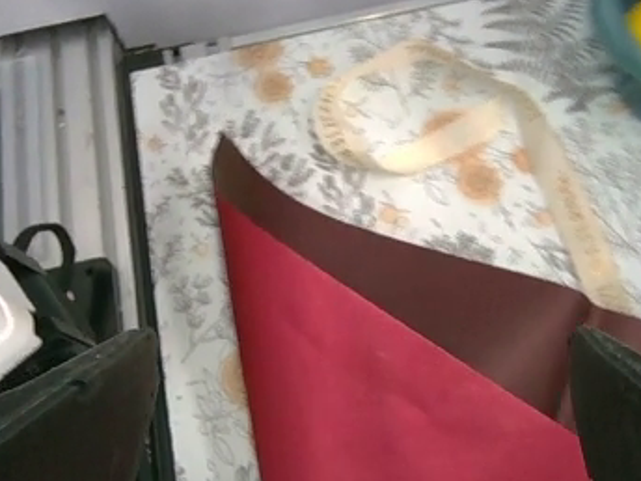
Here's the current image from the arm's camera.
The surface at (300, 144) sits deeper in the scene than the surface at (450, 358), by 10 centimeters.
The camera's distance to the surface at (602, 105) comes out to 52 centimeters.
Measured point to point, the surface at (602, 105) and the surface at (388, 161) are 16 centimeters apart.
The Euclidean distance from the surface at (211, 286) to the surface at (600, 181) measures 28 centimeters.
